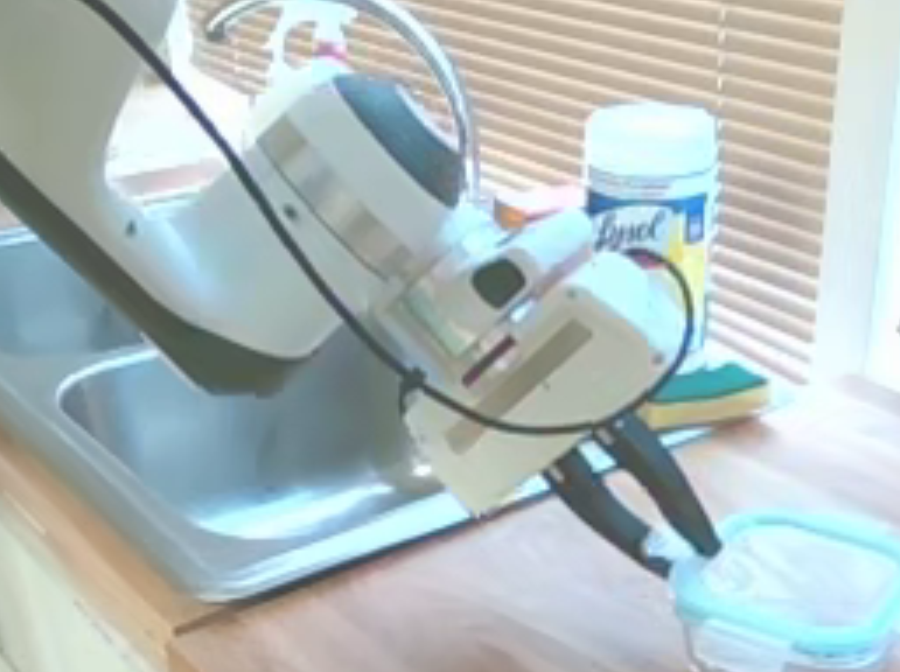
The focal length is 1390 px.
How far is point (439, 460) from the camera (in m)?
0.848
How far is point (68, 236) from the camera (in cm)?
58.1
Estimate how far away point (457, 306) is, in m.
0.746
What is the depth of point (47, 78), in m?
0.503
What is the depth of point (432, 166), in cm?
66.7
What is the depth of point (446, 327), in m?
0.754
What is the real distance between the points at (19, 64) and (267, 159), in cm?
17.7
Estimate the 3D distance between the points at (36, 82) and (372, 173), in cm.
17.9
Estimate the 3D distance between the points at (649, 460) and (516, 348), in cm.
9.7
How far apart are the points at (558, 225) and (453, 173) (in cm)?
7.3
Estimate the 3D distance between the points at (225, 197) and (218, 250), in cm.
2.6
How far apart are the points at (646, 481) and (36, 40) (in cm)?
40.0
